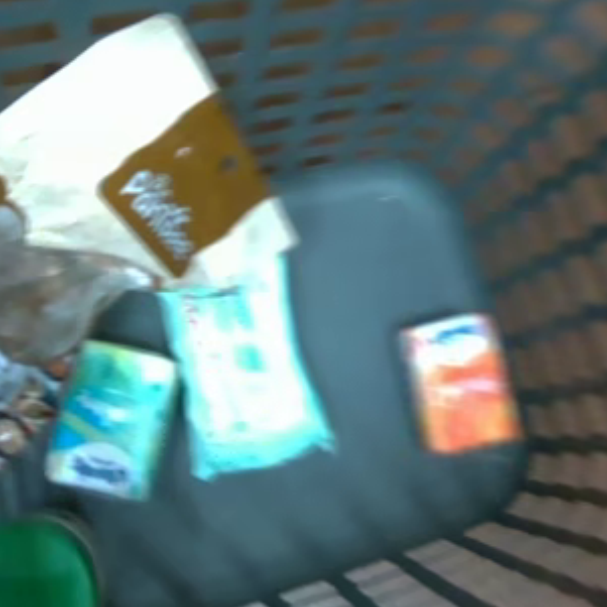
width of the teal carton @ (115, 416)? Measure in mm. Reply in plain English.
Around 54 millimeters across.
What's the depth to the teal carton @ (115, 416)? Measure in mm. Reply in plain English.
It's 340 millimeters away.
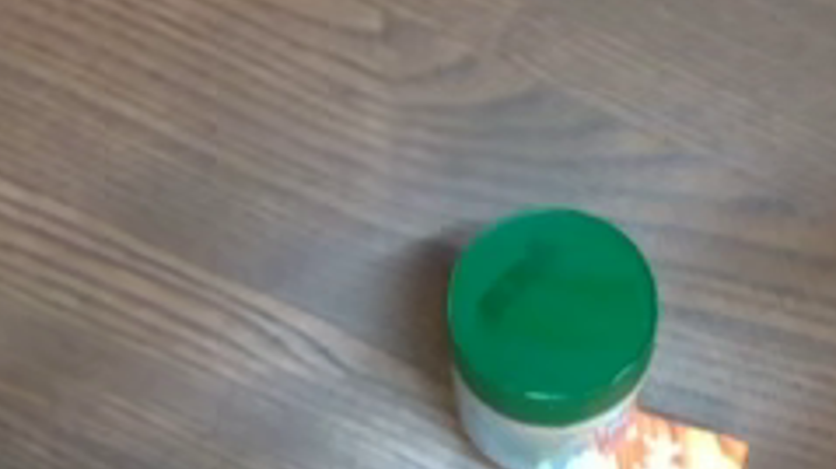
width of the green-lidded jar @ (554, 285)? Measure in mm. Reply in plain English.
Around 61 millimeters across.
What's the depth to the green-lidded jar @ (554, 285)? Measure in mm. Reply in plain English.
It's 355 millimeters away.
